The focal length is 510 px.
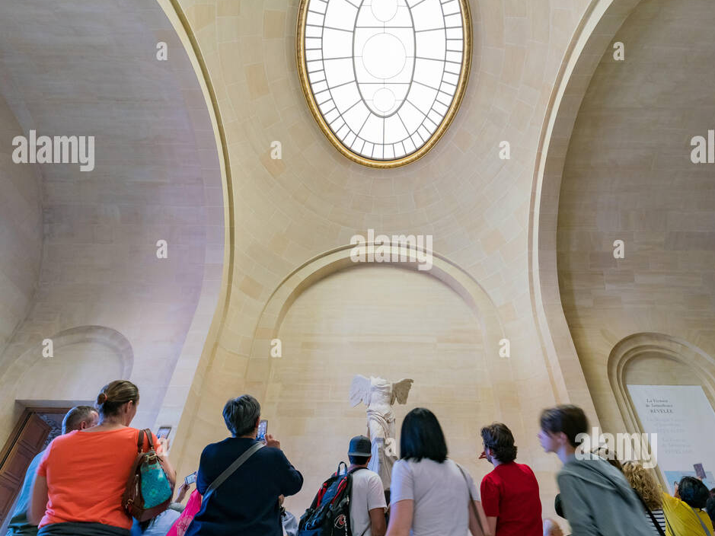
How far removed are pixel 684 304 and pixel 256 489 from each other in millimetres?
9556

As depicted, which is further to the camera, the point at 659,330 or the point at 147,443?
the point at 659,330

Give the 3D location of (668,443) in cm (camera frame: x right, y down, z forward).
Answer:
(518, 292, 808)

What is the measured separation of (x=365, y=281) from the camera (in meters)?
10.5

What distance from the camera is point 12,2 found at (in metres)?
7.21

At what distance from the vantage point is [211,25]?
27.7ft

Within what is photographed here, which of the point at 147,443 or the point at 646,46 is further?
the point at 646,46

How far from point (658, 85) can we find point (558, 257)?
332 cm

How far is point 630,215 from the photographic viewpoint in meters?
9.56

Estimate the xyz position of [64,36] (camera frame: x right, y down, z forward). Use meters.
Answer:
(-4.14, -3.27, 7.70)

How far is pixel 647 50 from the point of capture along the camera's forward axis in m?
7.69

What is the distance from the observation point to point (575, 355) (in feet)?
27.5

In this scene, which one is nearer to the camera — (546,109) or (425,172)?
(546,109)

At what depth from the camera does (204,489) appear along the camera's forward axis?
269 centimetres

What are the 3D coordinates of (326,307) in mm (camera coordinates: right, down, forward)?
(-596, 796, 10136)

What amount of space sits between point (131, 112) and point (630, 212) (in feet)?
29.7

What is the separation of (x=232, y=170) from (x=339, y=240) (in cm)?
256

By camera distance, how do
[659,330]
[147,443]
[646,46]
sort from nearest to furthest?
[147,443] → [646,46] → [659,330]

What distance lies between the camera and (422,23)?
35.3ft

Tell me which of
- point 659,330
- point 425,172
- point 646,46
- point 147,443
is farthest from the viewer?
point 425,172

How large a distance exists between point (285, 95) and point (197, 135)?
232cm

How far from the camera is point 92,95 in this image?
8.48 meters

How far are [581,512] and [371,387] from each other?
504 cm
